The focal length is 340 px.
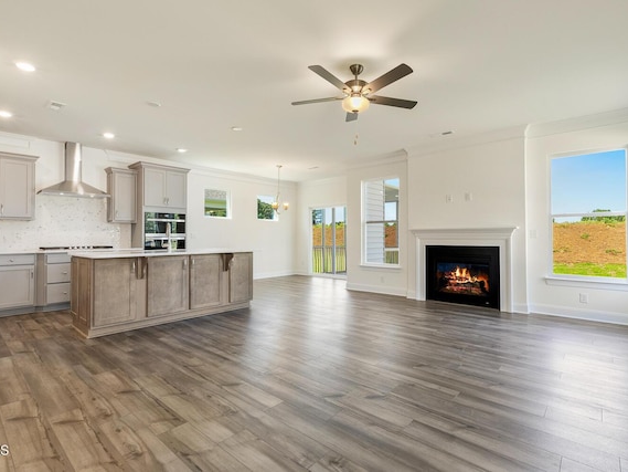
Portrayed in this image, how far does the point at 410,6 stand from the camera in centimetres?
246

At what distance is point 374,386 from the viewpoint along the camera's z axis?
262cm

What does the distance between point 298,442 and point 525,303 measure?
467 centimetres

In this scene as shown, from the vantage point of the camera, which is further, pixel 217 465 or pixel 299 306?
pixel 299 306

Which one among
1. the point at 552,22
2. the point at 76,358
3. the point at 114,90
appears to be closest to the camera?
the point at 552,22

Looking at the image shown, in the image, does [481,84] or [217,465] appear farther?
[481,84]

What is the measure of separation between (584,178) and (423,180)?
240 cm

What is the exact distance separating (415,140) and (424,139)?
0.15m

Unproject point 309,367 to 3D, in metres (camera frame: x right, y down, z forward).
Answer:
(-0.04, 1.17, 3.01)

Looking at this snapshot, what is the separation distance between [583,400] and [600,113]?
4082mm

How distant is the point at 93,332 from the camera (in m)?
4.00

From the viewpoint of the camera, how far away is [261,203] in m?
9.71

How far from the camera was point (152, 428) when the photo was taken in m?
2.08

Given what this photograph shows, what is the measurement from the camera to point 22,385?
2.72 metres

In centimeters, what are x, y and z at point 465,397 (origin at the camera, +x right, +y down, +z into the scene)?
(109, 116, 241)

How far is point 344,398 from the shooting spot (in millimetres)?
2427

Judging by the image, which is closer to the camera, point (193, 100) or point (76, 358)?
point (76, 358)

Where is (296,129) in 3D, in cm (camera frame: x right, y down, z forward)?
(-27, -166, 530)

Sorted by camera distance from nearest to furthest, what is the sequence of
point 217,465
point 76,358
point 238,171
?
1. point 217,465
2. point 76,358
3. point 238,171

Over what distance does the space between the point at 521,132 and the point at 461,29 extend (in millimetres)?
3074

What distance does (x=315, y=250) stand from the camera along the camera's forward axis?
10.3 meters

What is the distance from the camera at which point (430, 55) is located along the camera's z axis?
10.2 ft

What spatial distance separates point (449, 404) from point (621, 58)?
3.51 m
